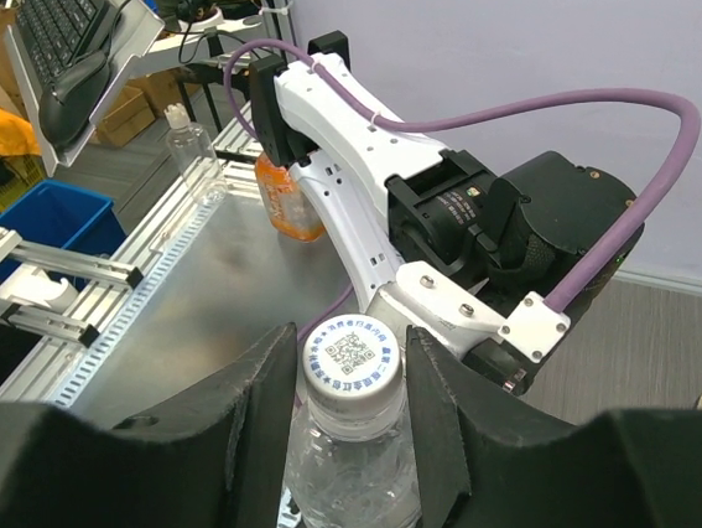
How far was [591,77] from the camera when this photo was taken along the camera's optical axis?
58.2cm

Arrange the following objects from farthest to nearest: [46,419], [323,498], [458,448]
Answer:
[323,498]
[458,448]
[46,419]

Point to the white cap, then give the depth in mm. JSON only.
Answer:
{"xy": [352, 355], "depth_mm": 136}

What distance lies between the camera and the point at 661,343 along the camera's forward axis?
0.628m

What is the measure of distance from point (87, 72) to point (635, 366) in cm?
71.4

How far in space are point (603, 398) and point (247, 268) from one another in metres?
0.550

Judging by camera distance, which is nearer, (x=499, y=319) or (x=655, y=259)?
(x=499, y=319)

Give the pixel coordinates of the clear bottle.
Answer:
(351, 481)

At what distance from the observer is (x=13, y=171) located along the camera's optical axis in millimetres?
2099

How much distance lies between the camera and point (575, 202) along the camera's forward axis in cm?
22.3

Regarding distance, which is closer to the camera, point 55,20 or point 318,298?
point 55,20

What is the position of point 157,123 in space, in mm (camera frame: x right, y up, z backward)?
(-1017, 740, -2574)

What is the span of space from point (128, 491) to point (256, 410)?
0.141 feet

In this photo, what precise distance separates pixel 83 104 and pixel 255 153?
53.5cm

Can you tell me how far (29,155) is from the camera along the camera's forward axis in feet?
7.153

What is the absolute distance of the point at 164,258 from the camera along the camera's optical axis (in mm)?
831

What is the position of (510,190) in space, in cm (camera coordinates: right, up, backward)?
(7.8, 3.6, -23.5)

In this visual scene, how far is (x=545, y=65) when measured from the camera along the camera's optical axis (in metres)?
0.592

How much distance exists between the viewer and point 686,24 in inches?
19.91
